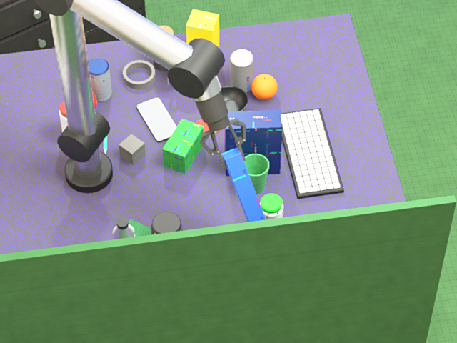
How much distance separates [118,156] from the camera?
3792 mm

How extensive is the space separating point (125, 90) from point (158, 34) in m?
0.75

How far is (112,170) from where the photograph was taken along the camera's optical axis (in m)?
3.73

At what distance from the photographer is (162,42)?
10.517 ft

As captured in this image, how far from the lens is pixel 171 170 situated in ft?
12.34

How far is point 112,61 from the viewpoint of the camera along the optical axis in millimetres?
4014

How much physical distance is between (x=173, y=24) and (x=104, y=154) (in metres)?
1.67

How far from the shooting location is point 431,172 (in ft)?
15.97

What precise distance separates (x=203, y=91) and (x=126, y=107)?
28.18 inches

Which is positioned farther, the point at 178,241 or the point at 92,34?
the point at 92,34

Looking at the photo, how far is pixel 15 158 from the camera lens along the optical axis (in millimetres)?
3787

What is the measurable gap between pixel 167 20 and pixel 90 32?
67.1cm

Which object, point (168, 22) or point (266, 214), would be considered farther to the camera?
point (168, 22)

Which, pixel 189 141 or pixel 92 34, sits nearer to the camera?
pixel 189 141

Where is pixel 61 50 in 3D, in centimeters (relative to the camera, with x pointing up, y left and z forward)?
(29.5, 40.7, 330.9)

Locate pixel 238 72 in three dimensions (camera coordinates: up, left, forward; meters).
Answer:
(0.282, -0.029, 3.861)

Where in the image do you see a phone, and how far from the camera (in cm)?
[157,119], 386.3 cm

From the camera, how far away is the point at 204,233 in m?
3.16
